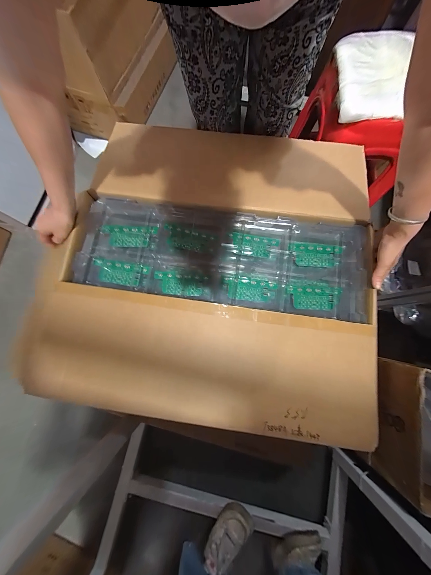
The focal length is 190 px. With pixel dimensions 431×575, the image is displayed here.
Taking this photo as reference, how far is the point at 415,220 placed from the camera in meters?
0.335

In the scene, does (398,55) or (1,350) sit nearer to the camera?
(398,55)

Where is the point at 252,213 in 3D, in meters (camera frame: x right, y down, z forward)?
(0.089, -0.178, 0.469)

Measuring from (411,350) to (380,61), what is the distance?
1060mm

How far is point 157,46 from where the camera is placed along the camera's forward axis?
1009 millimetres

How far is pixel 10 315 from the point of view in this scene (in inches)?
37.09

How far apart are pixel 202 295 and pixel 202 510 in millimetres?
804

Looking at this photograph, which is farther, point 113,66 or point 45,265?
point 113,66

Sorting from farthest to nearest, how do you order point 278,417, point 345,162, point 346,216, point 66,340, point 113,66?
point 113,66 → point 345,162 → point 346,216 → point 66,340 → point 278,417

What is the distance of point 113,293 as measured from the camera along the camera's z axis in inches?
19.45

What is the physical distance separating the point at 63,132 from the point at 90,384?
0.481 metres

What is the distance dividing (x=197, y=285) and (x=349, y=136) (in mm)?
580

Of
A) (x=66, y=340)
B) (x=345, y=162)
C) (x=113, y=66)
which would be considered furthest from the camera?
(x=113, y=66)

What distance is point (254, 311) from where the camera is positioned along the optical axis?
0.412 m

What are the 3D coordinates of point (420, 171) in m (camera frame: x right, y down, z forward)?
(0.298, -0.169, 0.281)

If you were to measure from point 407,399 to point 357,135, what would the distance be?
2.380 ft

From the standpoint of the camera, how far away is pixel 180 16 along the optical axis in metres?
0.349

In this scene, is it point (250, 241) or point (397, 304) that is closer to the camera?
point (250, 241)

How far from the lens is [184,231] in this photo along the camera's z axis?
0.490m

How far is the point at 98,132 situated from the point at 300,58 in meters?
1.135

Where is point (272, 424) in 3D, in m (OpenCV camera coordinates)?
(0.109, 0.265, 0.372)

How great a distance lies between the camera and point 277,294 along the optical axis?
0.468 meters

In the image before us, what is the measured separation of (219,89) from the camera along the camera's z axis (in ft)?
1.501
